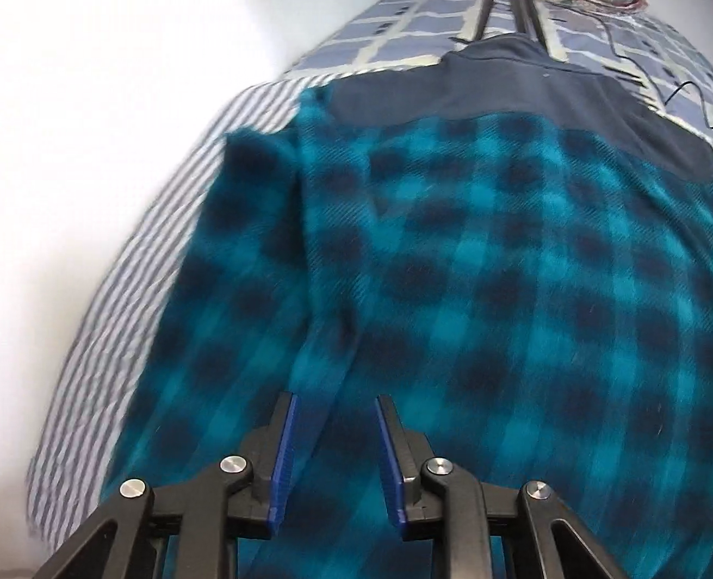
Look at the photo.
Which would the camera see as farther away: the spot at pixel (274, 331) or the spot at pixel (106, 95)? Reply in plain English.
Probably the spot at pixel (106, 95).
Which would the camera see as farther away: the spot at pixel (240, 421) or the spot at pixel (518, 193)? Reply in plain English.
Probably the spot at pixel (518, 193).
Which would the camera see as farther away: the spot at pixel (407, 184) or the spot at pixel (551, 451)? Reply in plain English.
Probably the spot at pixel (407, 184).
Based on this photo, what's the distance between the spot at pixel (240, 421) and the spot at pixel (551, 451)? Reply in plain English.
Best guess: 19 centimeters.
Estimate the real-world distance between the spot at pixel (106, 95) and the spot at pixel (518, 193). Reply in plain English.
Around 44 centimeters.
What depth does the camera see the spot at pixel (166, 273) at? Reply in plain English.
I'd estimate 30 centimeters.
